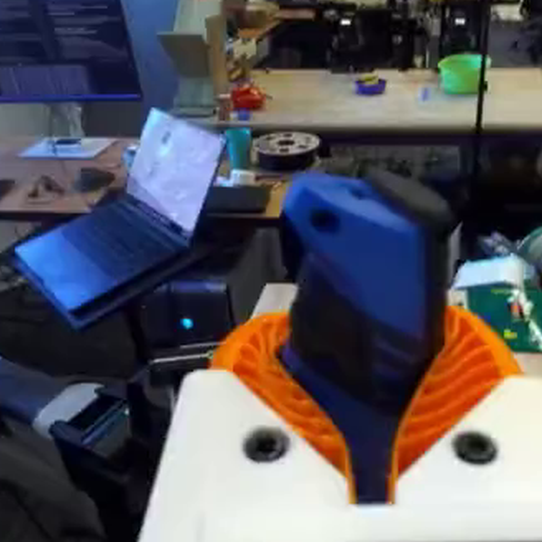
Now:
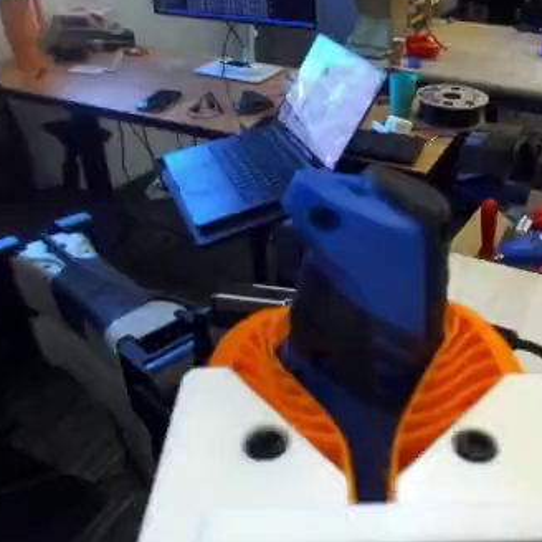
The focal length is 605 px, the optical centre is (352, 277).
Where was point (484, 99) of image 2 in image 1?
[316, 141]
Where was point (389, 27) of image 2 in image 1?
[213, 86]
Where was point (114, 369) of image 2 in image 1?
[47, 456]
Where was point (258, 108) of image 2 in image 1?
[100, 183]
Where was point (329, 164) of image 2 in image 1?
[188, 227]
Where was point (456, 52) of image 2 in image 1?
[280, 99]
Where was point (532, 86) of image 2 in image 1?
[355, 121]
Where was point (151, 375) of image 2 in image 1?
[90, 448]
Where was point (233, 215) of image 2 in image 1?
[104, 294]
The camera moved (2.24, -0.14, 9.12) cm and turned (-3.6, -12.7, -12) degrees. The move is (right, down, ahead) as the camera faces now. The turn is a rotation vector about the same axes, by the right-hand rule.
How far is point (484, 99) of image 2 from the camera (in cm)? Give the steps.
Match in image 1: (316, 141)
Lens distortion: small
Corrected for the turn = (316, 141) rotated by (3.6, 12.7, 12) degrees = (485, 108)
Shift in y = 108 - 99 = 9 px, too small to triangulate
Depth by eye ≈ 162.8 cm
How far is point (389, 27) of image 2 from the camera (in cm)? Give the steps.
Match in image 1: (213, 86)
Lens distortion: small
Corrected for the turn = (213, 86) rotated by (3.6, 12.7, 12) degrees = (394, 36)
Shift in y = 36 - 27 = 9 px, too small to triangulate
Depth by eye ≈ 223.5 cm
